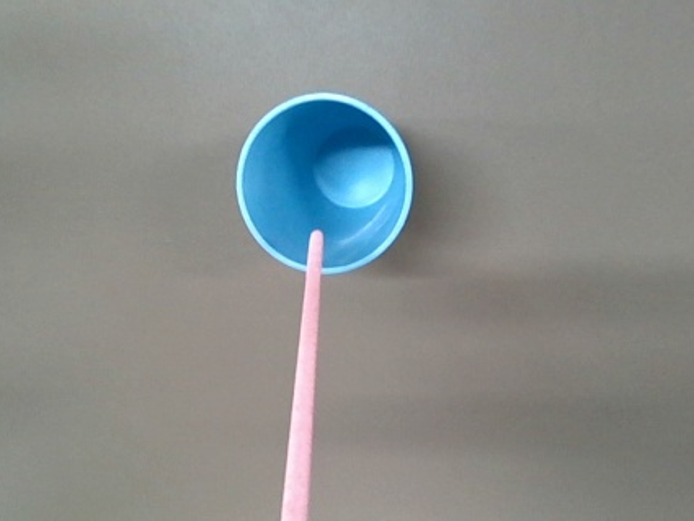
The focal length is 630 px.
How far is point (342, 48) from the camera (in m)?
0.353
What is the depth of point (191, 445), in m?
0.461
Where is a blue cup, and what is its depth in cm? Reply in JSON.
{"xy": [324, 162], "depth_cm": 36.5}
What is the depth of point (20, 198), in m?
0.415
